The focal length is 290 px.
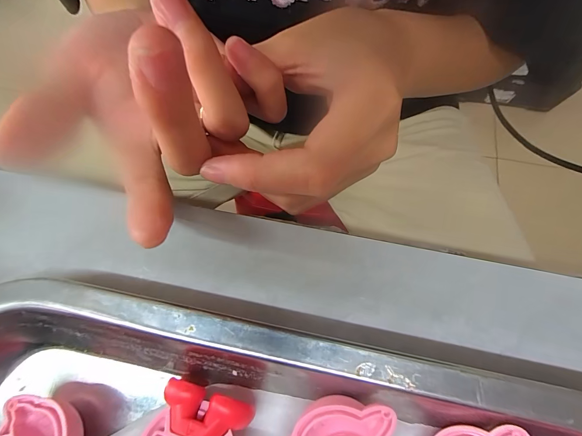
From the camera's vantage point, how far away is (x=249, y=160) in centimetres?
10.0

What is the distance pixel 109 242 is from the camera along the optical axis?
13.3 centimetres

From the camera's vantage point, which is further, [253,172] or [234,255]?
[234,255]

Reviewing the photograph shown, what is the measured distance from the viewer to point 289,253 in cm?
12.6

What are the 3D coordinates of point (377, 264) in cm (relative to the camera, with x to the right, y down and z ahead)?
(3.7, 2.0, 12.3)

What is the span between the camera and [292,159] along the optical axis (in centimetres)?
9.6

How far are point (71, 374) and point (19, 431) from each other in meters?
0.023

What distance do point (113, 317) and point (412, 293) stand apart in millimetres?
113

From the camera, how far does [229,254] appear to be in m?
0.129

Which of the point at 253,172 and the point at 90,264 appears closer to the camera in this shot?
the point at 253,172

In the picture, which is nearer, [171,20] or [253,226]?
[171,20]

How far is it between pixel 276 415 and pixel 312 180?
0.086m

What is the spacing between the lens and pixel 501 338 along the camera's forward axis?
11.1 cm

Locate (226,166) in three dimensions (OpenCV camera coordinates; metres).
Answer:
(-0.022, -0.017, 0.102)

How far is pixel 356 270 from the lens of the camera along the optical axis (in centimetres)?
12.2

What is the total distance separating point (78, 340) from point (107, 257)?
3.5 cm

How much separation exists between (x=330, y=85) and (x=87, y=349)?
0.140m

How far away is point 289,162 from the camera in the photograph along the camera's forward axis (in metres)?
0.096

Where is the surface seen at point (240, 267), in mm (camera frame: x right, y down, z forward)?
(-22, 22, 126)

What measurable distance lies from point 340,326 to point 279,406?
0.037m

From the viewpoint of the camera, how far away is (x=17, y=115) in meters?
0.106
